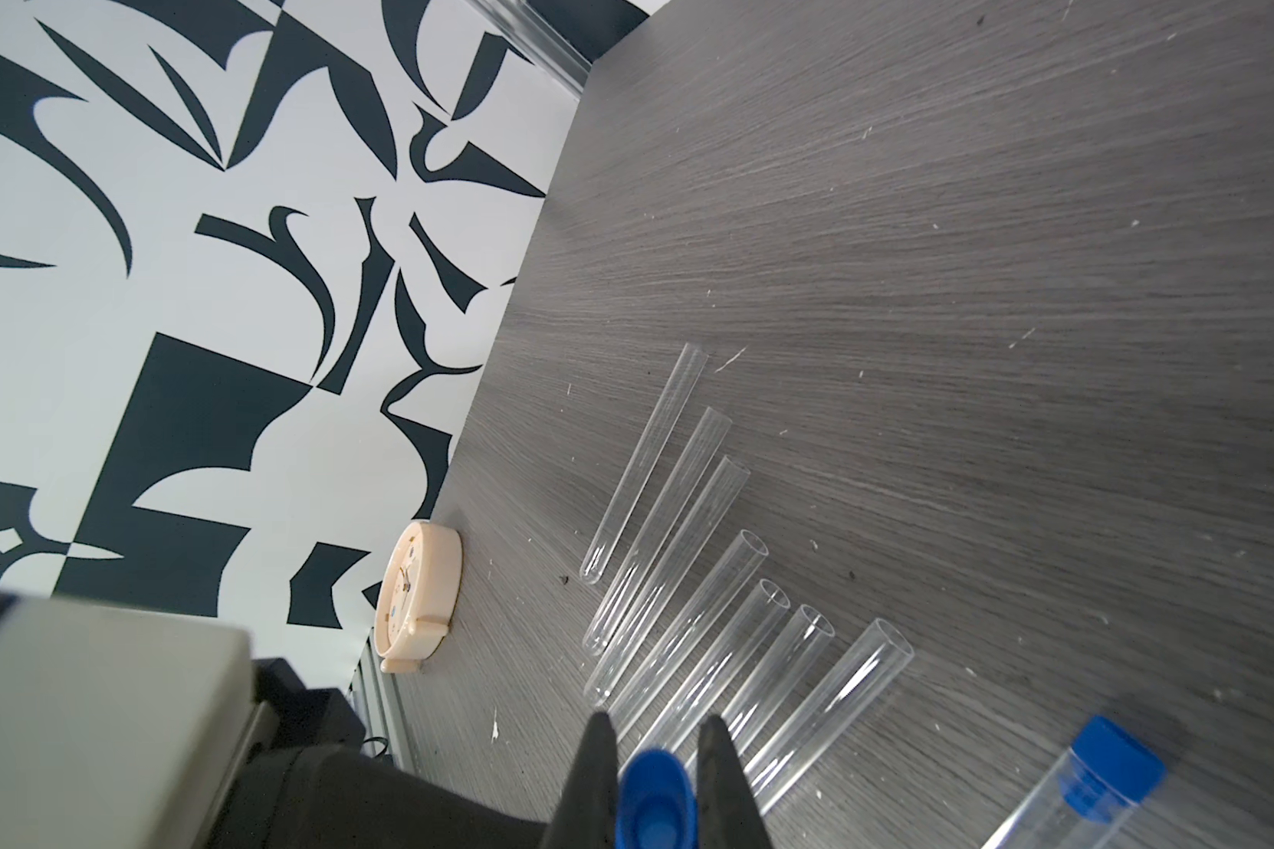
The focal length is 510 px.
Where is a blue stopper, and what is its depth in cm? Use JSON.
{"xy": [1118, 771], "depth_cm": 12.3}
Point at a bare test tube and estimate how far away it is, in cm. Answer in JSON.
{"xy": [689, 366], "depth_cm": 32.2}
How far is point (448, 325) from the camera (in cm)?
65.3
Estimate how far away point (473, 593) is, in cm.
48.1
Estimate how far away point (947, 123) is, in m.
0.23
